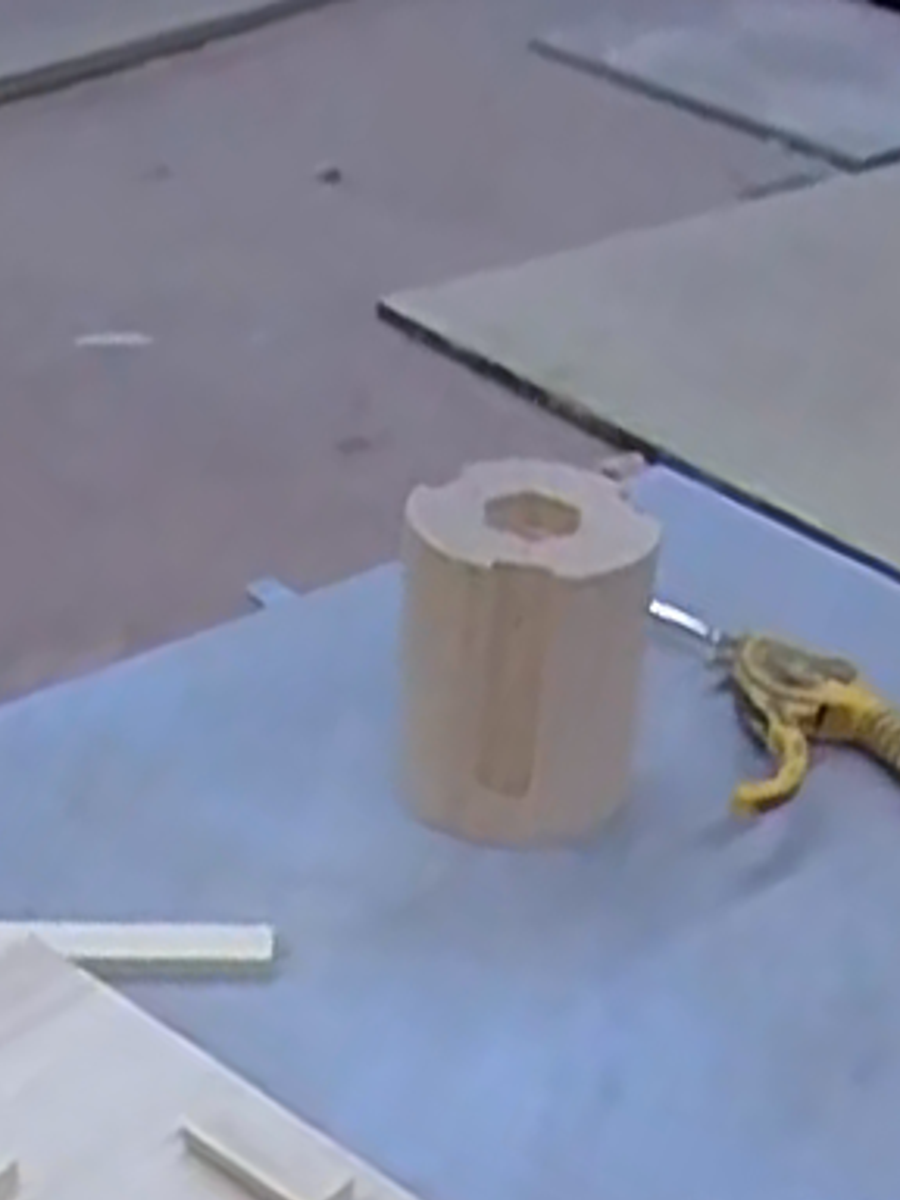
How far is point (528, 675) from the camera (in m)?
0.606
